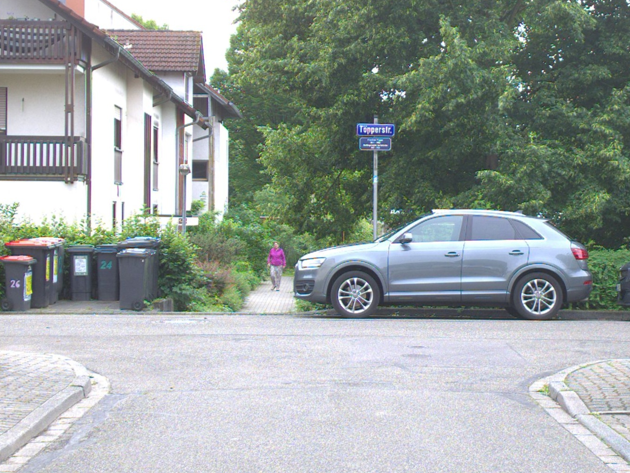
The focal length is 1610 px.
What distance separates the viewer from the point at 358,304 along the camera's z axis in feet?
75.2

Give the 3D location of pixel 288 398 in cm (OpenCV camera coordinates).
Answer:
(-22, 131, 1317)

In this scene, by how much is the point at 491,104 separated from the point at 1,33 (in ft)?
53.9

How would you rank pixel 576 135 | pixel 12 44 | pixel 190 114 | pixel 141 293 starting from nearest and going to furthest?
pixel 141 293 → pixel 576 135 → pixel 12 44 → pixel 190 114

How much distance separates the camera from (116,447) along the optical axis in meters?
10.6

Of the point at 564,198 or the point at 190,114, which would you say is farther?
the point at 190,114

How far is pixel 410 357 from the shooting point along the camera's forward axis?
17.1 metres

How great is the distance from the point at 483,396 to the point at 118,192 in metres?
31.4

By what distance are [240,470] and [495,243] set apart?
1376 cm

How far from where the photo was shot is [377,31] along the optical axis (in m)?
26.9

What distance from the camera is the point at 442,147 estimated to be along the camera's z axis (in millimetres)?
28579

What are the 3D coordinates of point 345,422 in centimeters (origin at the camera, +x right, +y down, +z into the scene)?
(22, 133, 1154)

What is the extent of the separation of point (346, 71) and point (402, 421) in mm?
15555

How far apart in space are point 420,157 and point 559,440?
18047 mm

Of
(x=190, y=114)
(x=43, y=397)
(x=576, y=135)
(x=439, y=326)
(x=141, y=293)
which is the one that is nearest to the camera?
(x=43, y=397)

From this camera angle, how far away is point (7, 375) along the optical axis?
45.8 ft

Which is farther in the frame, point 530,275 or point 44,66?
point 44,66

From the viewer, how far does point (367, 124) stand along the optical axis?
94.1ft

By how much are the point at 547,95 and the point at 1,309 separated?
11.0m

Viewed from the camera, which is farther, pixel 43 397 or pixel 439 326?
pixel 439 326

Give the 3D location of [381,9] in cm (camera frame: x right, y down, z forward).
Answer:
(105, -356, 2549)

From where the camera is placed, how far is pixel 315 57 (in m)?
28.1

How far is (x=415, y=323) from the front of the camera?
21935 mm
